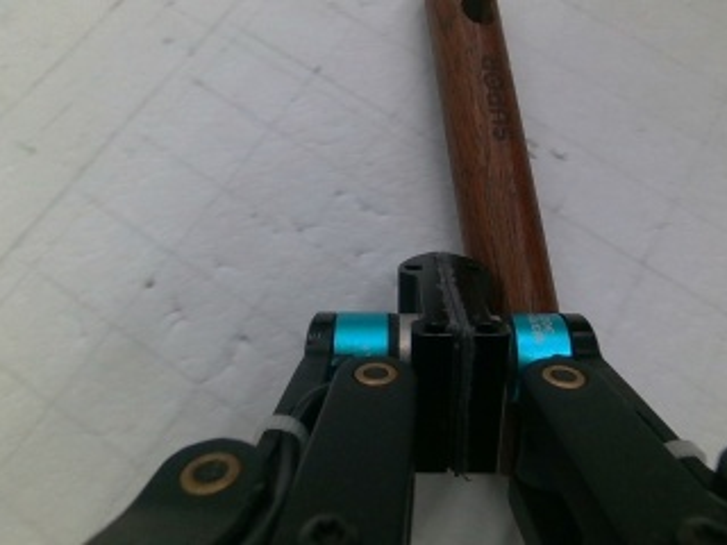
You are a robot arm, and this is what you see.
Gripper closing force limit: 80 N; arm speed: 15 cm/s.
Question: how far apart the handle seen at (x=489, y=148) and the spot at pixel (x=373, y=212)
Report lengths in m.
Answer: 0.035 metres.

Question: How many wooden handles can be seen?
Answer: Just one.

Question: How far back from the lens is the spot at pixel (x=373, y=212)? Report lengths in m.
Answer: 0.119 metres.

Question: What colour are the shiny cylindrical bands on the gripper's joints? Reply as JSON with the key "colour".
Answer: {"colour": "bright blue"}

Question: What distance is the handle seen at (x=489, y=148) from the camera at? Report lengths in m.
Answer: 0.092 metres.

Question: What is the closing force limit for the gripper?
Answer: 80 N

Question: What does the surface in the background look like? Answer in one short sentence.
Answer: It is a whitish surface with faint crossing lines and small dents or marks.

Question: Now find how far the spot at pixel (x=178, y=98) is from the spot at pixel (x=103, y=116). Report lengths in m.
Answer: 0.019 metres.

